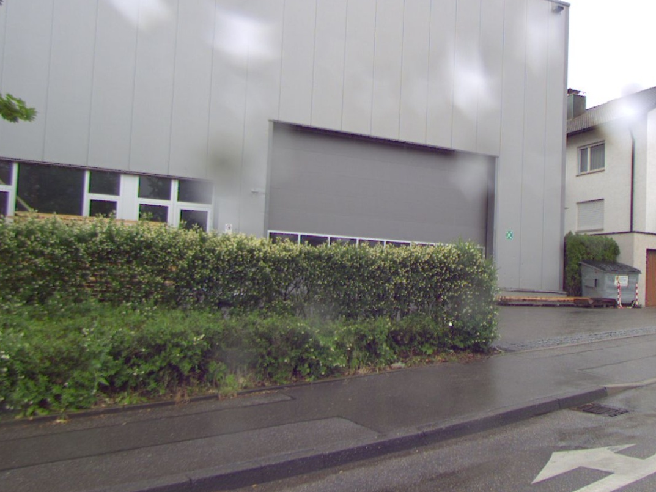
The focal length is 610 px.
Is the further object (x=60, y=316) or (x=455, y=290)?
(x=455, y=290)

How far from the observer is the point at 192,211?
1939 cm

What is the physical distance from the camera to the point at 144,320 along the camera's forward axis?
6.87m

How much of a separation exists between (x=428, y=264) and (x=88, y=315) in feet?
14.5

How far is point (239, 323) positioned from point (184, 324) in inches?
26.4

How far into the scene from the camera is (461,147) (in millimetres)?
20207

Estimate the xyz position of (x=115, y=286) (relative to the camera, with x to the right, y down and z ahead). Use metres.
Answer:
(-2.51, 0.47, 7.43)

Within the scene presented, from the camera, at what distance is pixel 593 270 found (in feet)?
69.2

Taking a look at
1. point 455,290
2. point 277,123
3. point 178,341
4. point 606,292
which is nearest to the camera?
point 178,341

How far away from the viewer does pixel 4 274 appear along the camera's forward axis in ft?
23.3

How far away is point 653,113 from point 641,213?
14.0ft

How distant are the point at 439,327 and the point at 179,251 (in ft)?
11.9

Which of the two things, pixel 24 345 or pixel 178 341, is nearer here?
pixel 24 345

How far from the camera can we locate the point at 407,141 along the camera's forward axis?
64.9ft

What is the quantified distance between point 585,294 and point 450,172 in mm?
6861

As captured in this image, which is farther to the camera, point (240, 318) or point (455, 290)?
point (455, 290)

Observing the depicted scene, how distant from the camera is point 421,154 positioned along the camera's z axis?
20.1m

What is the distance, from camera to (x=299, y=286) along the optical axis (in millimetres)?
8604

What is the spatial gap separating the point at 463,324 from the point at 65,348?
5265 mm

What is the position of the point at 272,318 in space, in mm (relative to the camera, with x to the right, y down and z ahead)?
(-697, 888, 7797)

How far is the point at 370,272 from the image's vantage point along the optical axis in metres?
8.31

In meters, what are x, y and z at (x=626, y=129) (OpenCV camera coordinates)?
(13.70, -5.12, 26.85)

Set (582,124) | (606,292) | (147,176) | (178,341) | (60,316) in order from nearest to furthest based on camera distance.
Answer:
(178,341) < (60,316) < (147,176) < (606,292) < (582,124)
